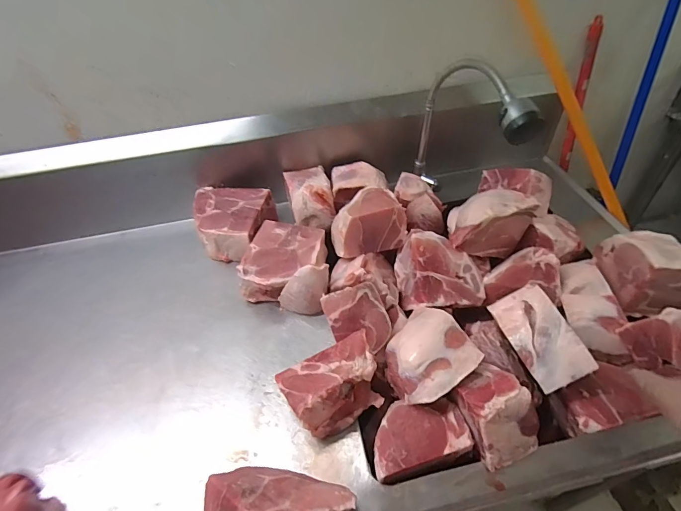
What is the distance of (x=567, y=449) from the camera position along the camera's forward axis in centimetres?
50.5

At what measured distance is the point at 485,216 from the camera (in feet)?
2.180

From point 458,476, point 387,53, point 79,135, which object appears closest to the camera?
point 458,476

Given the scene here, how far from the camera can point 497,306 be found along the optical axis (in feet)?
1.949

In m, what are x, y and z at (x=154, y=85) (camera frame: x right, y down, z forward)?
(-0.348, -0.318, 0.709)

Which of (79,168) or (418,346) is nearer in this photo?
(418,346)

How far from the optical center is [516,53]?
0.834 m

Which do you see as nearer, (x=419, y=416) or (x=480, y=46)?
(x=419, y=416)

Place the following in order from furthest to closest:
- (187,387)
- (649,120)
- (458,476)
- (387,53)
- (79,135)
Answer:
(649,120) > (387,53) > (79,135) > (187,387) > (458,476)

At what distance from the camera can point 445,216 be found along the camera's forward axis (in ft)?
2.541

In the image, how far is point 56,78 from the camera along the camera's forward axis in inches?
24.75

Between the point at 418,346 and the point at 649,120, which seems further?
the point at 649,120

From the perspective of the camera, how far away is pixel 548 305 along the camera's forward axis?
1.793 ft

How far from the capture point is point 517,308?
1.874 ft

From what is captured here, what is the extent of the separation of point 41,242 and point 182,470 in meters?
0.648

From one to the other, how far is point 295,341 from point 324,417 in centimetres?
17.7

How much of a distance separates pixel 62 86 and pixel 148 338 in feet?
1.492

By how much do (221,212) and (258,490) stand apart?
518 millimetres

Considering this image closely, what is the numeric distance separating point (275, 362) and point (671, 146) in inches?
46.39

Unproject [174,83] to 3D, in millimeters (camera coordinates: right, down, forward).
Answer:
(-321, -332, 730)

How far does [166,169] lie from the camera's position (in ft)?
2.764

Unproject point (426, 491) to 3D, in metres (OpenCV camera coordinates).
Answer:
(0.113, 0.311, 0.498)

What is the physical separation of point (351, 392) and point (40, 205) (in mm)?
759
